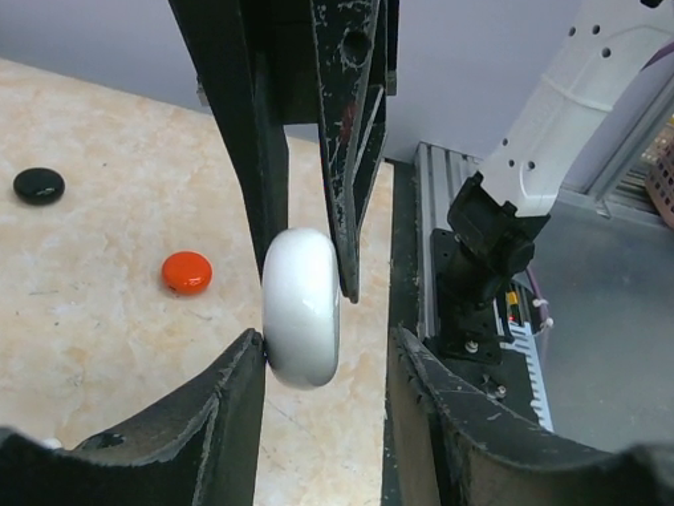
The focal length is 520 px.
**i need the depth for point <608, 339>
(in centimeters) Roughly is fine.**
Approx. 61 centimeters

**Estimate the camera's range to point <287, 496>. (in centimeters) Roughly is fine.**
Approx. 40 centimeters

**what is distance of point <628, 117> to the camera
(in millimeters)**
Approx. 764 millimeters

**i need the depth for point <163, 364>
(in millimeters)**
Approx. 448 millimeters

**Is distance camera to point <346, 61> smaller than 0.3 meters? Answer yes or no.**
Yes

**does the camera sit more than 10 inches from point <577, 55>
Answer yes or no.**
Yes

